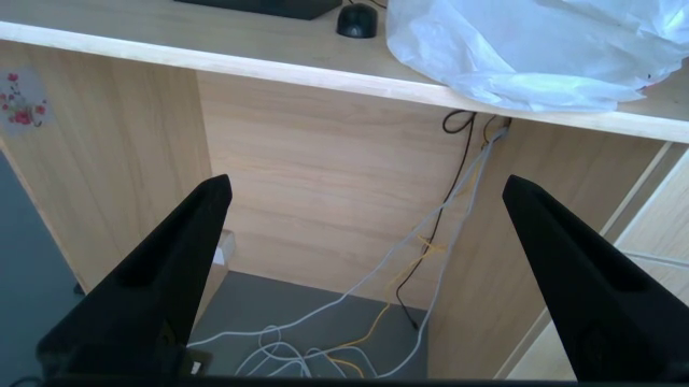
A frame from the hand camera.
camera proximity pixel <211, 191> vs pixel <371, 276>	Pixel <211, 191>
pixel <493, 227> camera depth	65.9 cm
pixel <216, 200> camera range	11.4 cm
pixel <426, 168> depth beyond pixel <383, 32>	39.3 cm
